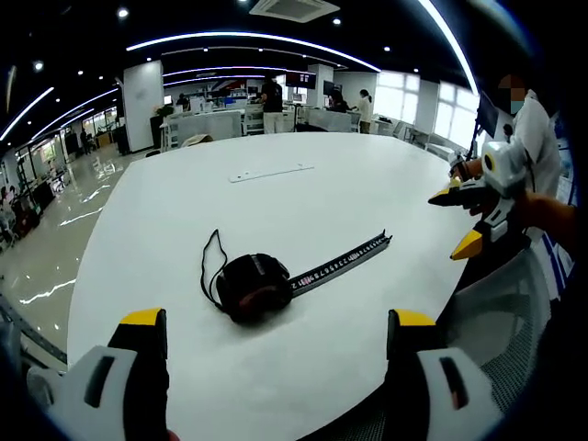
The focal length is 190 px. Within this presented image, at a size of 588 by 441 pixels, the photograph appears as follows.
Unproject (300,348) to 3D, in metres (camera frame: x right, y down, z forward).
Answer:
(0.020, 0.155, 0.201)

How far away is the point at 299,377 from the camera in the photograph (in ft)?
0.559

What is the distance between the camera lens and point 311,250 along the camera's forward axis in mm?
342

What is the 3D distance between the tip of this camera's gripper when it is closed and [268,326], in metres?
0.136

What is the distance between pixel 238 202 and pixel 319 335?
35.2cm

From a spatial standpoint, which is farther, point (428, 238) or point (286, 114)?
point (286, 114)

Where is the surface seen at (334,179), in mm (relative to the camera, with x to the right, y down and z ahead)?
(162, -139, 595)

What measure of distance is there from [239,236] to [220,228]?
0.161 ft

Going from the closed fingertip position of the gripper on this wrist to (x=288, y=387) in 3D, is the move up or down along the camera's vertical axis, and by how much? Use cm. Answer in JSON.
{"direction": "down", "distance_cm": 12.7}

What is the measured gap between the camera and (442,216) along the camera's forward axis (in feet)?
1.512

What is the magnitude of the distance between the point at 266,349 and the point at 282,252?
6.81 inches

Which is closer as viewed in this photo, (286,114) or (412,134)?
(286,114)

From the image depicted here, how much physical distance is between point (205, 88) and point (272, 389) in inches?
290.26

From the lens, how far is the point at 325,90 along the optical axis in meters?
3.857

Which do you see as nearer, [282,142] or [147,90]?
[282,142]

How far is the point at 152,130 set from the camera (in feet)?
12.290

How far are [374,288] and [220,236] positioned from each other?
11.50 inches

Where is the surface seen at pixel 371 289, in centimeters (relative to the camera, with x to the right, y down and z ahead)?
(13.9, 10.7, 27.2)

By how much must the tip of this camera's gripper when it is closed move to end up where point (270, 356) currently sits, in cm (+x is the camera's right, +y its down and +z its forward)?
(-2.0, 10.2, 7.6)

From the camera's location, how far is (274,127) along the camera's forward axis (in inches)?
122.83

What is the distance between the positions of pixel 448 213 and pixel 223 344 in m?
0.718

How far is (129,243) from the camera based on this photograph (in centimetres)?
32.4

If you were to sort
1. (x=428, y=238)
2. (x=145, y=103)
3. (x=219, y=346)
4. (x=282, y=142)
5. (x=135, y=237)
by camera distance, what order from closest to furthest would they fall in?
(x=219, y=346) < (x=135, y=237) < (x=428, y=238) < (x=282, y=142) < (x=145, y=103)

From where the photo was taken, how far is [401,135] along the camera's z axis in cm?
433.8

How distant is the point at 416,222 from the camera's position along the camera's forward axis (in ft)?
1.396

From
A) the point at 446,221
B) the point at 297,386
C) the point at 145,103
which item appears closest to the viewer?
the point at 297,386

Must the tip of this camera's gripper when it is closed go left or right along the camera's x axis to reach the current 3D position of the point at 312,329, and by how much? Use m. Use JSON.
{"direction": "right", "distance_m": 0.034}
